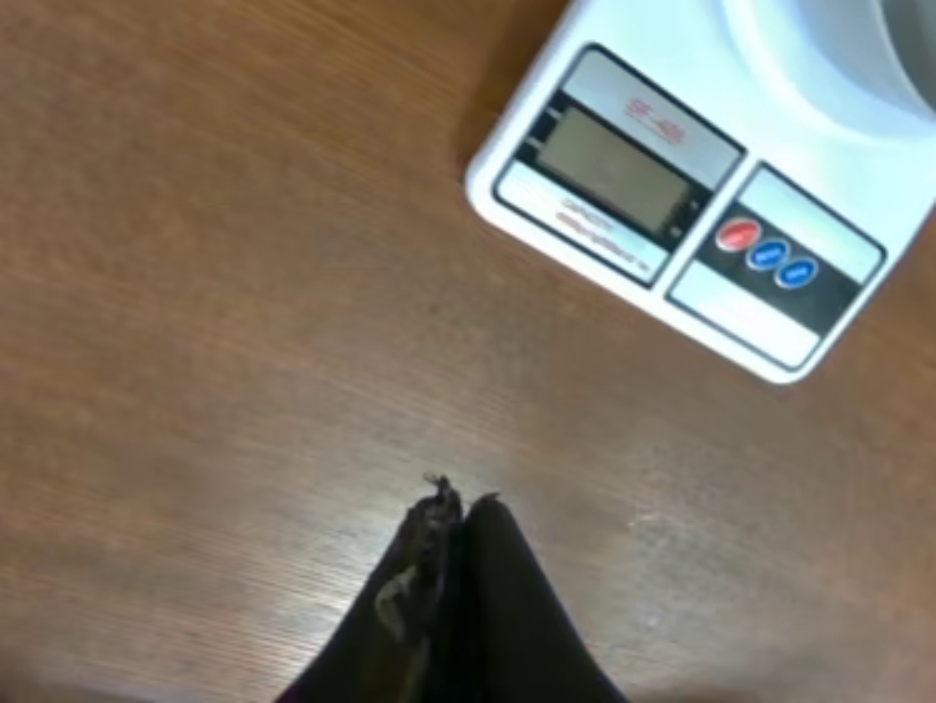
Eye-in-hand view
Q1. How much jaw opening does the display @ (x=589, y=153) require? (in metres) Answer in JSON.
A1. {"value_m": 0.019}

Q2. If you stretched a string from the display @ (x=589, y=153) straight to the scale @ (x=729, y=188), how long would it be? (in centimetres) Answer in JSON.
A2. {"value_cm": 5.2}

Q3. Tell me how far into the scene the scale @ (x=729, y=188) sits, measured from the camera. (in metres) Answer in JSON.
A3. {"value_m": 0.267}

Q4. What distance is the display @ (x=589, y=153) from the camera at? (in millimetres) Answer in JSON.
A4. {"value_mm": 252}

